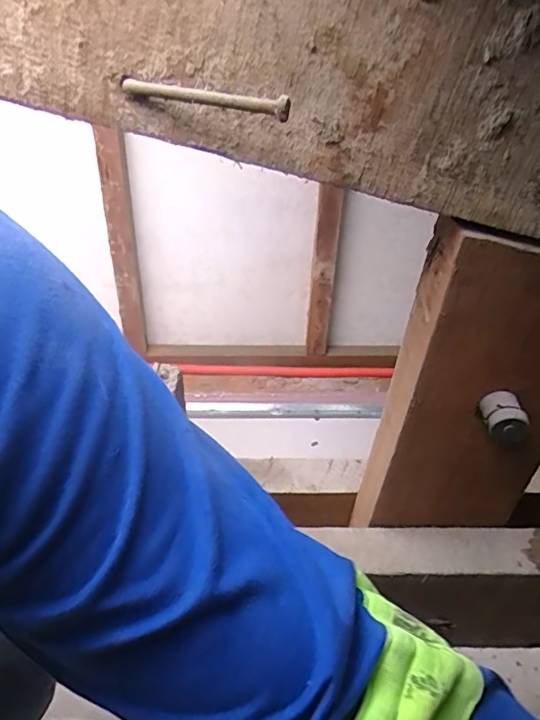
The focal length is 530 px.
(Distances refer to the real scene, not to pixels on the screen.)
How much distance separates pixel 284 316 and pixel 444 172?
3.248 feet

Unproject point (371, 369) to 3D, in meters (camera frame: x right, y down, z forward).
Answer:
(0.242, 0.023, 1.259)

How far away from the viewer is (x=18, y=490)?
0.446ft

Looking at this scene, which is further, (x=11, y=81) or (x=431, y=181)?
(x=431, y=181)

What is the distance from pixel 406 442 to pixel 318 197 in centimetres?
77.2

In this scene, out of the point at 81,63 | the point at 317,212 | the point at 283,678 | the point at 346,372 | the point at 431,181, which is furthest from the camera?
the point at 346,372

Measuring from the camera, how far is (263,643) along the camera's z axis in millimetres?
166

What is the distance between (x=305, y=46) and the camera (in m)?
0.23

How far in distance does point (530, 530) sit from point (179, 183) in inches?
37.24

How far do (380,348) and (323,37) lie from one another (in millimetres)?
1118

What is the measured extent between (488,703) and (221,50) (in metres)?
0.28

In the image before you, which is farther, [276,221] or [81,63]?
[276,221]

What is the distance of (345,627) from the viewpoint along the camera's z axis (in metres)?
0.18

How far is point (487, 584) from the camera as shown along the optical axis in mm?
414

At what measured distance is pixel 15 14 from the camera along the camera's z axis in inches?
8.53

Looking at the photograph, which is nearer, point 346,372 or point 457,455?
point 457,455

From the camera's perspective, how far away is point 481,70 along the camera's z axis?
23.2cm

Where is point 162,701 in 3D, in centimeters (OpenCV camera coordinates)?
(-3.2, 10.3, 16.0)

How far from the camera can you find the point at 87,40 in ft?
0.73

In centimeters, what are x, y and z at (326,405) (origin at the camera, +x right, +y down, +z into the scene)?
(13.5, 11.0, 126.0)

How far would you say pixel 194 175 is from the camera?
3.575ft

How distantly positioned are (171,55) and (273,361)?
110.5cm

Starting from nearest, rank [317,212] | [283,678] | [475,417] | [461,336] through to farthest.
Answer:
[283,678], [461,336], [475,417], [317,212]
